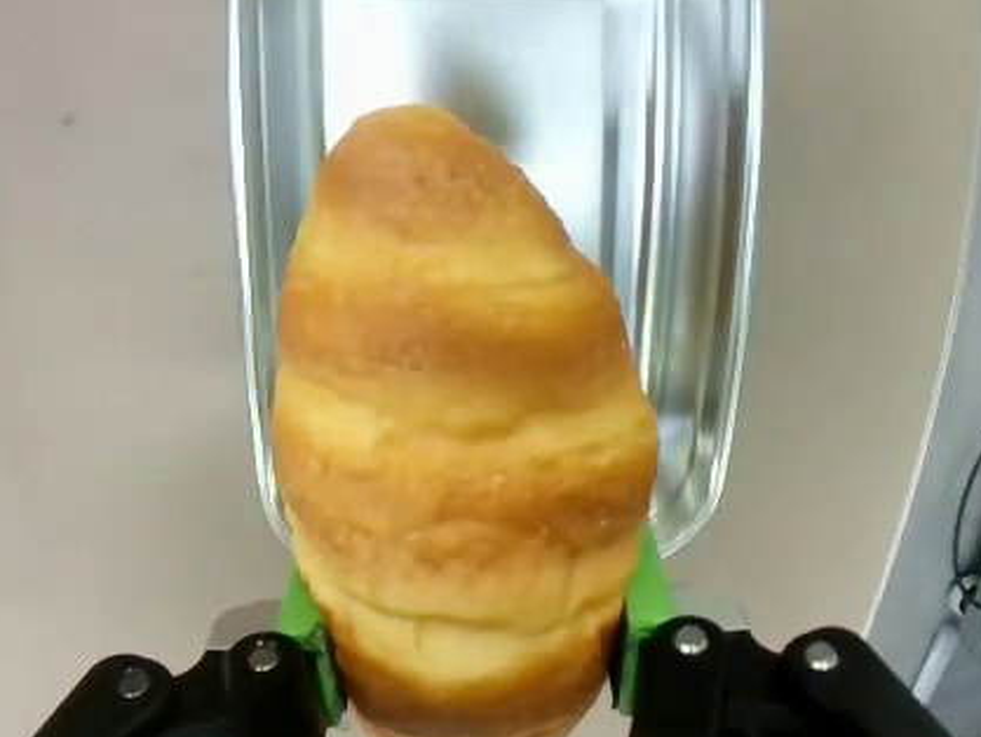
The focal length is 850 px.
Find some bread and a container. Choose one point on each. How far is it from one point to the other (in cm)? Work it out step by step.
Bread: pixel (461, 440), depth ≈ 10.1 cm
Container: pixel (726, 203), depth ≈ 20.8 cm
Difference in the image plane ≈ 8.4 cm
Depth difference = 20.8 - 10.1 = 10.7 cm
Straight-line distance = √(difference in the image plane² + depth difference²) = √(8.4² + 10.7²) = 13.6 cm
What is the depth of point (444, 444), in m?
0.101
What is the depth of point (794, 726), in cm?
9.1
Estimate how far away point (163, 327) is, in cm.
26.6
